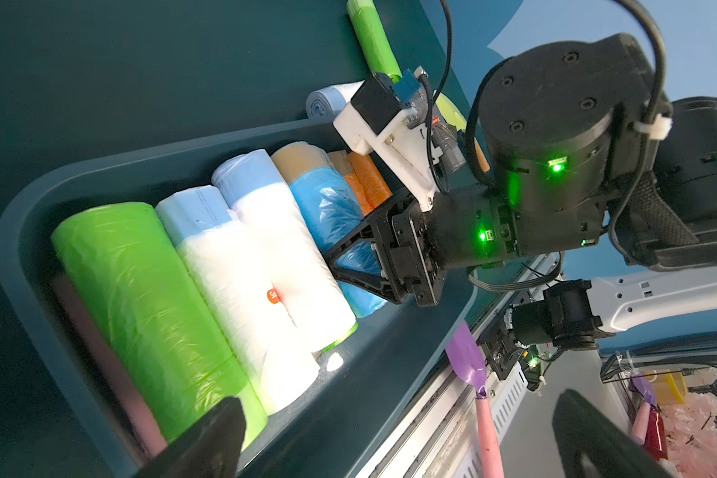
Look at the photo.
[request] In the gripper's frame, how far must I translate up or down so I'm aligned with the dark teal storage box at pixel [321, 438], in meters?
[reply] down 0.171 meters
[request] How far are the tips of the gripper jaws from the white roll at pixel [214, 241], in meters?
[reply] around 0.156 meters
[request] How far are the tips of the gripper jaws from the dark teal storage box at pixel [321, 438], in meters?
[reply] around 0.202 meters
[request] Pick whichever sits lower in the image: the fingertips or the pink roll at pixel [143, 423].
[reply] the pink roll at pixel [143, 423]
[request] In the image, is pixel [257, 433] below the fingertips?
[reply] yes
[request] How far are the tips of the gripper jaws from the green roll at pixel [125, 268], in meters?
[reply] around 0.156 meters
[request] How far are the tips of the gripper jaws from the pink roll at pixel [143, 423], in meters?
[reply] around 0.170 meters
